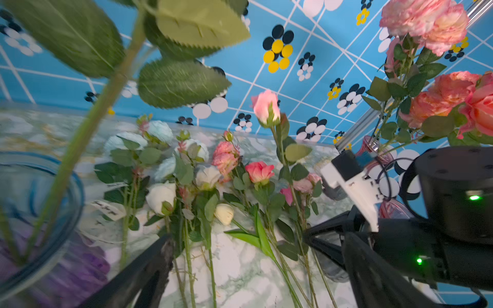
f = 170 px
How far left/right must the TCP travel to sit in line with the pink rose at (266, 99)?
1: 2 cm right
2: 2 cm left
1
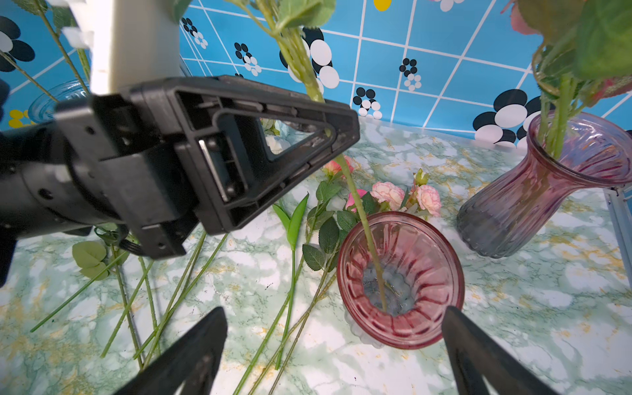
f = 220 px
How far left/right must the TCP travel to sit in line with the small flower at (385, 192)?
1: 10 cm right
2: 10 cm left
1
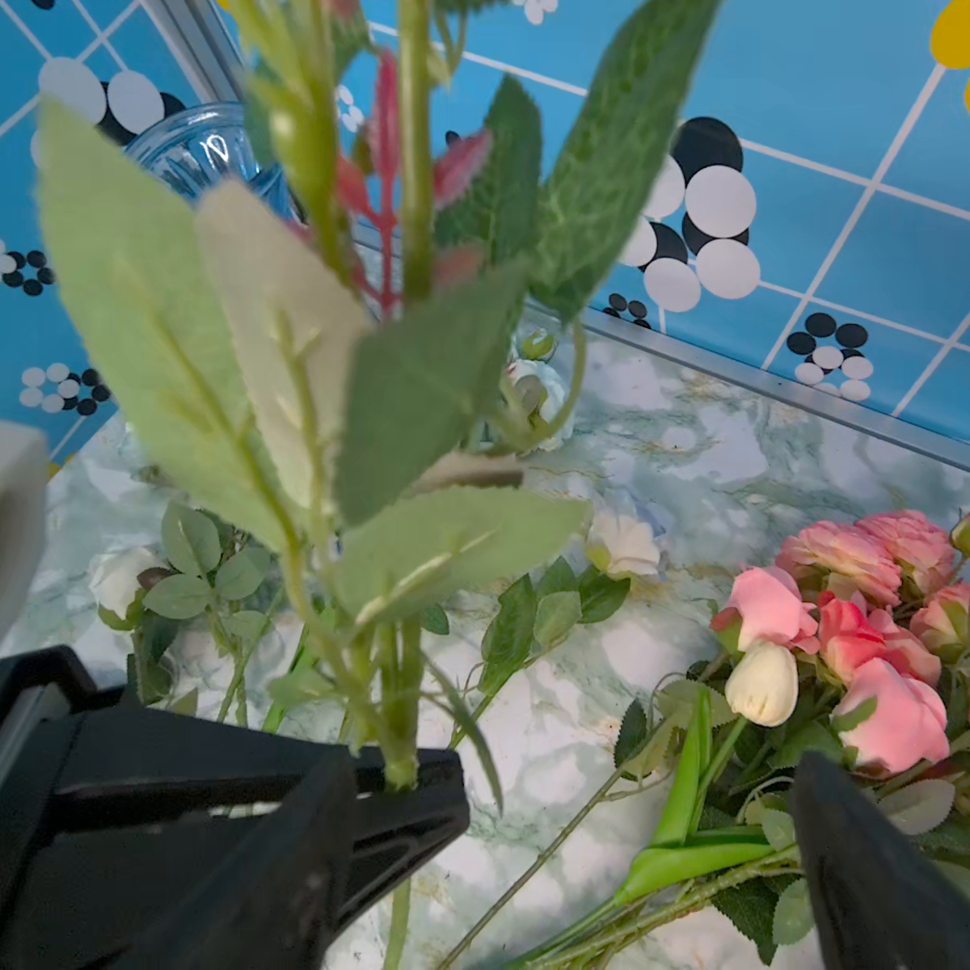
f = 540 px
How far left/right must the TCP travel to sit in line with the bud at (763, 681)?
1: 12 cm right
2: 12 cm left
1
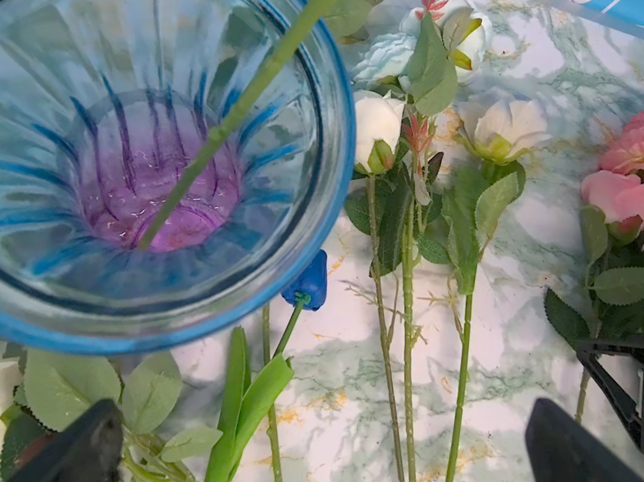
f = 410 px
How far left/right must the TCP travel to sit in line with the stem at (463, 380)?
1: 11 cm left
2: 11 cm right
2
